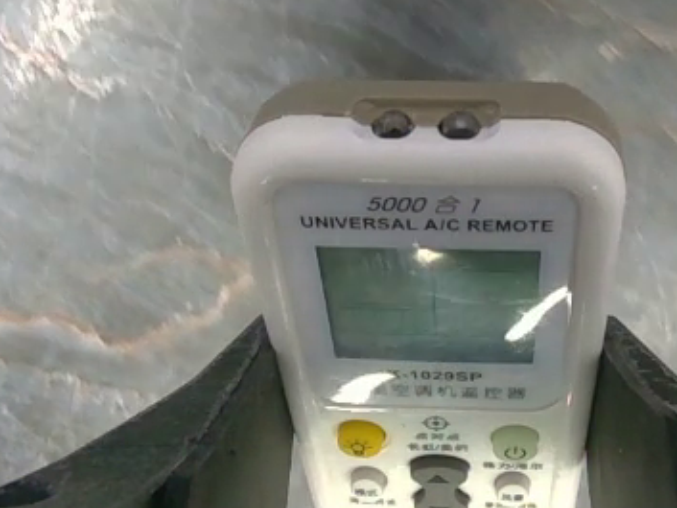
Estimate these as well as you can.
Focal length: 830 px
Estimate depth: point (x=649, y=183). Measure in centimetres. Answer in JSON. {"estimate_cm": 18}
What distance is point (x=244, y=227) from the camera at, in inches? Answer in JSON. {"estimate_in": 4}
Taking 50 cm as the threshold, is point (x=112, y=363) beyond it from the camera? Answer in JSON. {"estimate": false}
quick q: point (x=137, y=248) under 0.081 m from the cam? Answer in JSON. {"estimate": false}
